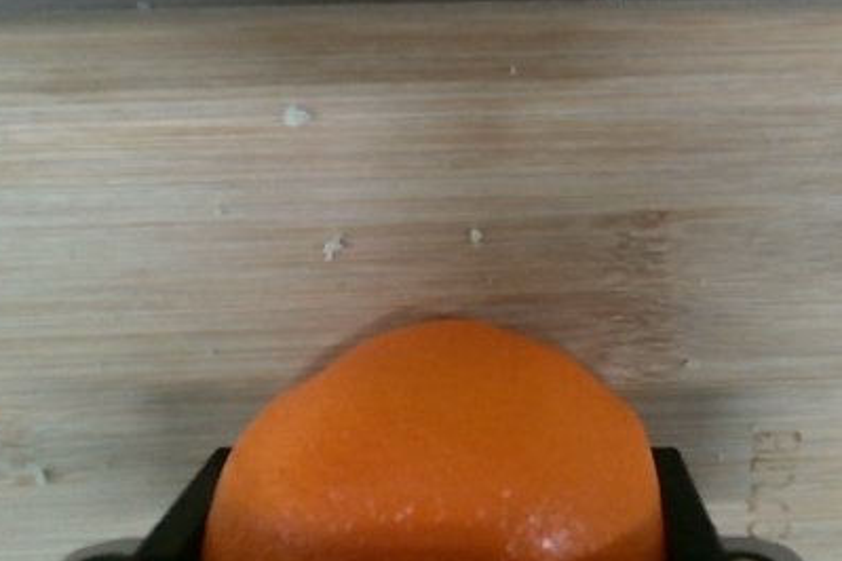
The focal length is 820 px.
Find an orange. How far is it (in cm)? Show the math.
Location: (442, 503)
Endpoints: (216, 493), (657, 493)
Apparent size = 657 - 216 = 441 px
Real size ~ 6.6 cm
Distance = focal length * real size / apparent size = 820 * 6.6 / 441 = 12.3 cm
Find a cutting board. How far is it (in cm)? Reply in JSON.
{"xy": [100, 228], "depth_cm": 14.1}
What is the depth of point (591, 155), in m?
0.141
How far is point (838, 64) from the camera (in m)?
0.137
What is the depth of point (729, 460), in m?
0.166
